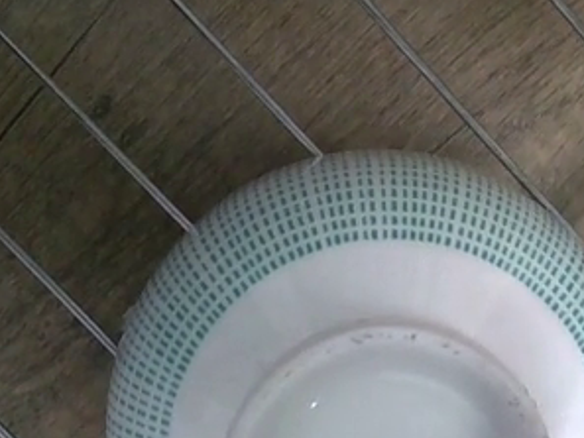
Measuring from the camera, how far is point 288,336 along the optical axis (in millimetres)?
115

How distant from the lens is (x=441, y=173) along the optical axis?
0.13 metres

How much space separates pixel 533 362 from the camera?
11.2 cm

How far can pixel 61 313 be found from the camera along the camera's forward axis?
7.81 inches

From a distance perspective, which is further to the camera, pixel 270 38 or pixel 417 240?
pixel 270 38

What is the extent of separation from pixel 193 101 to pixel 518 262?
10.2 cm

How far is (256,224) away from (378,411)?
0.04m

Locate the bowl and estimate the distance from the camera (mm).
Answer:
(378, 423), 105 mm

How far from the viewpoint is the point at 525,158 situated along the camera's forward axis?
18.7 centimetres

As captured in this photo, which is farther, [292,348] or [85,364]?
[85,364]

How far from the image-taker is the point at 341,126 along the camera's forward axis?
0.630ft

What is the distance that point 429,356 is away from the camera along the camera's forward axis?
4.16 inches

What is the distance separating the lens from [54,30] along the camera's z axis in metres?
0.20

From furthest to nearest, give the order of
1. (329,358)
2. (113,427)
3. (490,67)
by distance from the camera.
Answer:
(490,67), (113,427), (329,358)

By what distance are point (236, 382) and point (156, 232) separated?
85mm

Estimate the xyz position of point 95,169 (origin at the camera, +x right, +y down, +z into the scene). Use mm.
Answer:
(-47, -11, 198)

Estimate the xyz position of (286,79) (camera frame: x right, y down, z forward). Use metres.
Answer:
(-0.001, -0.033, 0.194)

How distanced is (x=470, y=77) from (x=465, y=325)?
0.09 metres
